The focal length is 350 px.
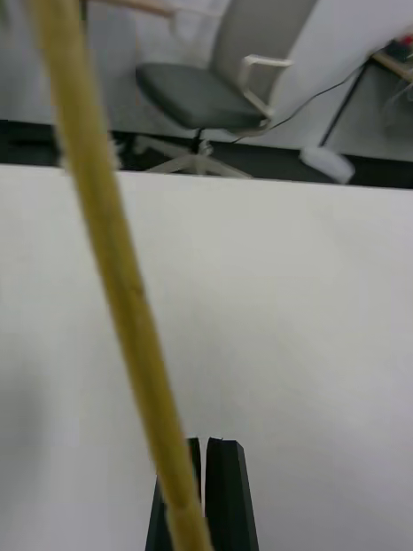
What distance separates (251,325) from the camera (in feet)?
1.126

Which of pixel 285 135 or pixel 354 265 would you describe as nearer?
pixel 354 265

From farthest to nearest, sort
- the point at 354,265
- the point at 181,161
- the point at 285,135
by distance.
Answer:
the point at 285,135 > the point at 181,161 > the point at 354,265

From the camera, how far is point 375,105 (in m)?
2.345

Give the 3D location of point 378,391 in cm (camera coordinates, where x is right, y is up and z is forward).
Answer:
(16.5, -11.1, 33.0)

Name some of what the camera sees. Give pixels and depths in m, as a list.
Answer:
- office chair (207,85): 1.485 m

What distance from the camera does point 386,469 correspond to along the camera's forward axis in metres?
0.279

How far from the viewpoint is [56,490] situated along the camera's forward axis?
8.33 inches

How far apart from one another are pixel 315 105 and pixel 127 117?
1.183 m

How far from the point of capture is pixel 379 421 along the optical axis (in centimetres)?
30.8

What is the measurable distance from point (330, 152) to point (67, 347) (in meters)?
2.482

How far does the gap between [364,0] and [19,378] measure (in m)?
2.350

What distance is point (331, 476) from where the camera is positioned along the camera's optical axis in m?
0.264

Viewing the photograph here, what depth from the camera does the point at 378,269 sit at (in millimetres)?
470

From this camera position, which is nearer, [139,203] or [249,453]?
[249,453]

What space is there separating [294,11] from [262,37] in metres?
0.141

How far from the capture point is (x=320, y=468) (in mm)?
266

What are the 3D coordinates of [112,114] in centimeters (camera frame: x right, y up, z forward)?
(-49.6, 85.8, 183.3)
